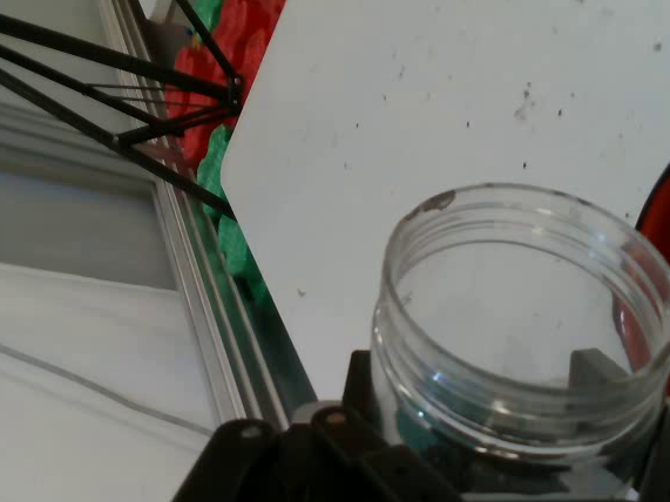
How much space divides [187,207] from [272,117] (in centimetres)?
33.9

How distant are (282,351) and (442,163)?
17.76 inches

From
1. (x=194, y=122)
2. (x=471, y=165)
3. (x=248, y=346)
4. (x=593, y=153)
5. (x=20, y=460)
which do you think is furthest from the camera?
(x=194, y=122)

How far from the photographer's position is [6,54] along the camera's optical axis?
2.947 feet

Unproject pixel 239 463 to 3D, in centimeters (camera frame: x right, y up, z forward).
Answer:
(-1.7, -3.8, 12.5)

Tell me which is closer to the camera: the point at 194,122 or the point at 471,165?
the point at 471,165

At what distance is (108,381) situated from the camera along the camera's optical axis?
31.27 inches

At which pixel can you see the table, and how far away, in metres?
(439,95), 0.517 metres

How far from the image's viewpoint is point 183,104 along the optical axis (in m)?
1.181

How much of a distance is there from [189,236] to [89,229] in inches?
5.97

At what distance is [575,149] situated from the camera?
0.400 metres

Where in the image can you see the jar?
(527, 332)

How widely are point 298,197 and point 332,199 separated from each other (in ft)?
0.214

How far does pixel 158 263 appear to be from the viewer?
1020 millimetres

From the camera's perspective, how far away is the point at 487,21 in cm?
48.6

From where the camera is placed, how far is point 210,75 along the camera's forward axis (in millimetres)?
1157

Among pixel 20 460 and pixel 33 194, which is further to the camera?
pixel 33 194

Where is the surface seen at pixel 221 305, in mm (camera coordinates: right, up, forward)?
(-139, -67, 871)

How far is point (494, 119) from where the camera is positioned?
46.2 centimetres
